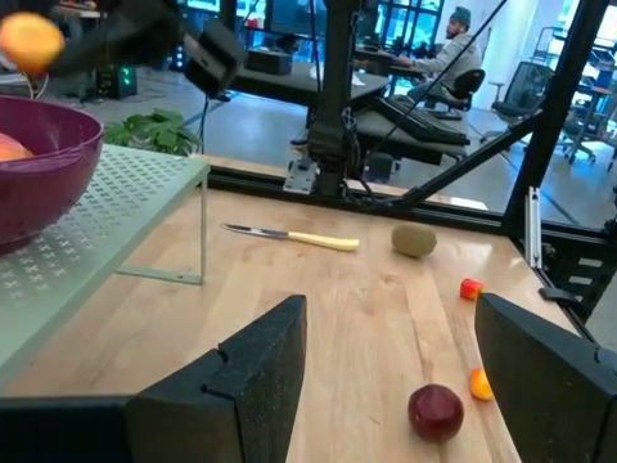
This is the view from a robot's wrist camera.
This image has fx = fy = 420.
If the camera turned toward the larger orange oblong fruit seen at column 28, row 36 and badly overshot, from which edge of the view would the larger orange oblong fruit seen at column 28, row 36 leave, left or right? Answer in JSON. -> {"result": "right"}
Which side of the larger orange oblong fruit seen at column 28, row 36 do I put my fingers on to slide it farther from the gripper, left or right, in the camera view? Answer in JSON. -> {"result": "right"}
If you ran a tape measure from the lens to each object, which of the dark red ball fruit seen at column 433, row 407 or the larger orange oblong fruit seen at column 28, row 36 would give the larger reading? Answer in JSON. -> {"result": "the dark red ball fruit"}
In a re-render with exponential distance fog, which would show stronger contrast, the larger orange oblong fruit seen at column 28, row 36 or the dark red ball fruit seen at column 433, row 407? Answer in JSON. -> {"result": "the larger orange oblong fruit"}
